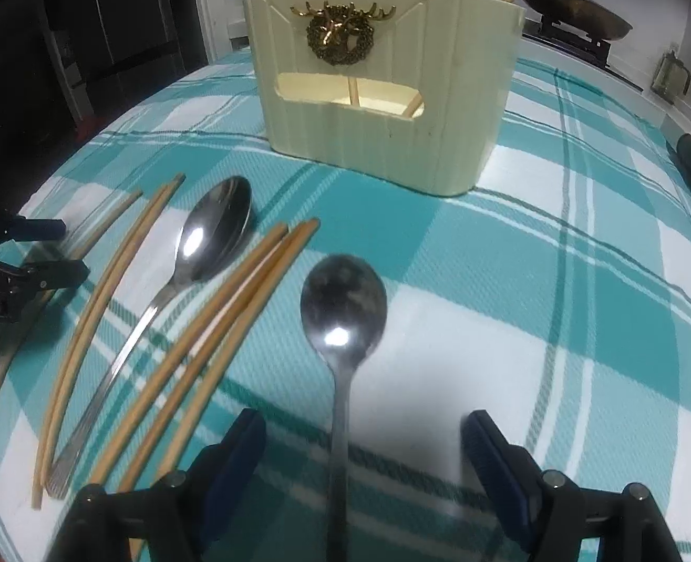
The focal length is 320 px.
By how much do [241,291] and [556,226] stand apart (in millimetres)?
187

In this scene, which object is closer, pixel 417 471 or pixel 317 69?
pixel 417 471

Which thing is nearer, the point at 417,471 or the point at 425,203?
the point at 417,471

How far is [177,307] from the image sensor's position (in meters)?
0.147

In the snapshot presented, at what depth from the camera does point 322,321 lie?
12.0 cm

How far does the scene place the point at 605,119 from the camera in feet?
1.038

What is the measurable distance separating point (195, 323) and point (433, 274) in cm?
11.5

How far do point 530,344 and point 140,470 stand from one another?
18.1cm

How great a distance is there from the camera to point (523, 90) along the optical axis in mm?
332

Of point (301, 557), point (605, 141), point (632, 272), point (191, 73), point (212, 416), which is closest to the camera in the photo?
point (301, 557)

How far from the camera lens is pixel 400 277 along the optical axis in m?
0.151

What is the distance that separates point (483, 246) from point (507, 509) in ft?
0.430

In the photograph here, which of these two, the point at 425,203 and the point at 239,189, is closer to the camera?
the point at 239,189

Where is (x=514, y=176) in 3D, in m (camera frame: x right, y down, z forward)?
(0.118, -0.078, 0.200)

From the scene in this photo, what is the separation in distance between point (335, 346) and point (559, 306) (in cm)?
11.3

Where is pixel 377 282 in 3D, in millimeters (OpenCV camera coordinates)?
(12, 0, 125)

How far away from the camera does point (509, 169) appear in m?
0.207

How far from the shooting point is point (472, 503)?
9.0cm

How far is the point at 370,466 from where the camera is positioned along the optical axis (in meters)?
0.101

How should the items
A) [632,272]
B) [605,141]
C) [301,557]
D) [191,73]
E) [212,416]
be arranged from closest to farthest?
1. [301,557]
2. [212,416]
3. [632,272]
4. [605,141]
5. [191,73]

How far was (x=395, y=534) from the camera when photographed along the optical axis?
0.085 m

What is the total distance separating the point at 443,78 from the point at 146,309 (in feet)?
0.609

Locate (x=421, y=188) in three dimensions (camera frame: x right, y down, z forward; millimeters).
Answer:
(45, -57, 186)
